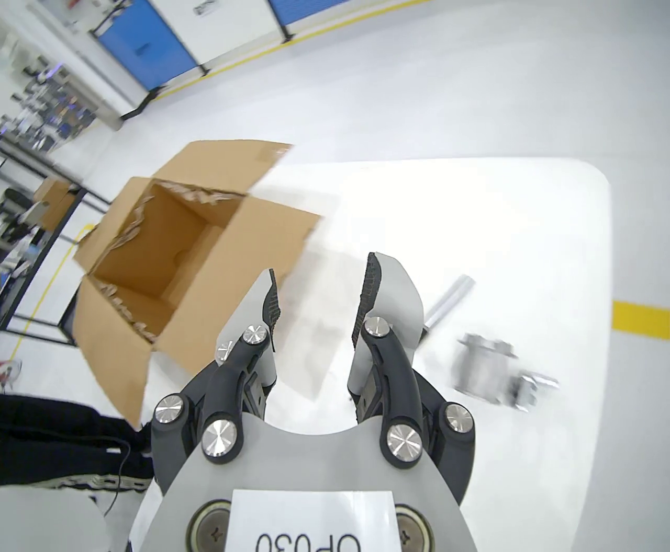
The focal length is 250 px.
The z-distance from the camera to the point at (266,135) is 193 centimetres.
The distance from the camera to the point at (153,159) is 269 centimetres.
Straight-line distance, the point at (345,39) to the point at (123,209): 251 centimetres.
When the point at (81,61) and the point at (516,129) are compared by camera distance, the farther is the point at (81,61).
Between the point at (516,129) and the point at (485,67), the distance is 55 centimetres.
